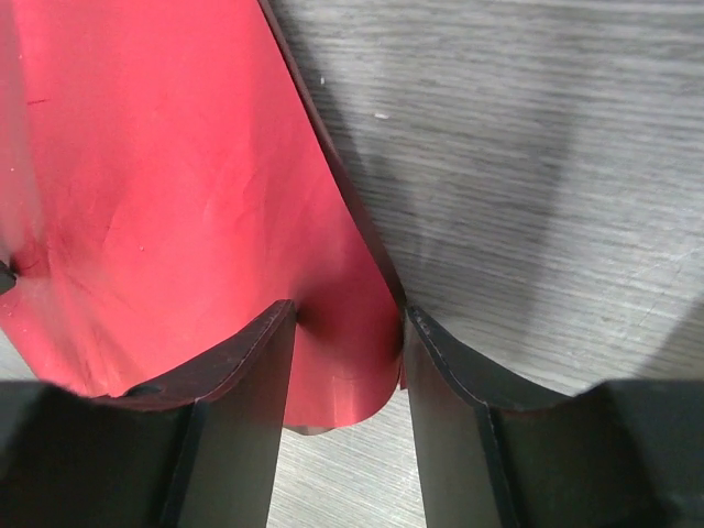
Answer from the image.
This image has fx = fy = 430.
- What distance separates the bench near (528, 144) from the spot at (241, 66)?
Options: 2.1 inches | 3.6 inches | 6.5 inches
- 3.6 inches
- how much behind the bench near (528, 144) is the spot at (196, 260)
Options: 2.6 inches | 4.0 inches | 6.2 inches
- 2.6 inches
- Is the spot at (241, 66) nearer to the point the photo was taken from than the spot at (154, 231)?
Options: Yes | No
- Yes
- Camera distance of the spot at (94, 68)?
Options: 6.5 inches | 11.2 inches
- 6.5 inches
- I'd like to know which is nearer the camera: the spot at (444, 63) or the spot at (395, 461).
Options: the spot at (444, 63) | the spot at (395, 461)
- the spot at (444, 63)
- distance from camera to the spot at (348, 152)?
Options: 3.8 inches | 1.9 inches | 2.7 inches | 5.4 inches
- 5.4 inches
- Give me the direct distance from the spot at (348, 152) to the spot at (196, 260).
Options: 2.0 inches | 0.7 inches | 3.4 inches | 1.2 inches
- 3.4 inches
- Give me the direct distance from the spot at (395, 461) to the spot at (154, 231).
Options: 3.8 inches | 5.6 inches
- 5.6 inches
